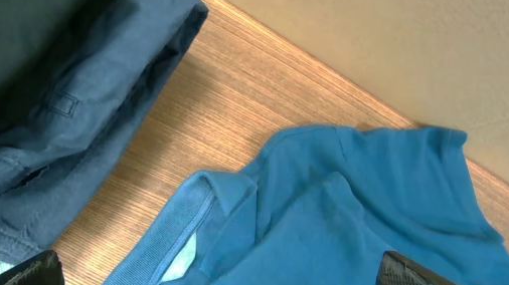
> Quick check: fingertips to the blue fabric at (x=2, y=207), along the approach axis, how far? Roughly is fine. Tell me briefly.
I'd say 4 inches.
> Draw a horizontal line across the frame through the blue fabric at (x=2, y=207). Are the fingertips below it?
Yes.
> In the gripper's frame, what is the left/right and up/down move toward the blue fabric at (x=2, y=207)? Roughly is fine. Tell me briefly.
The gripper should go 5 inches left and 2 inches down.
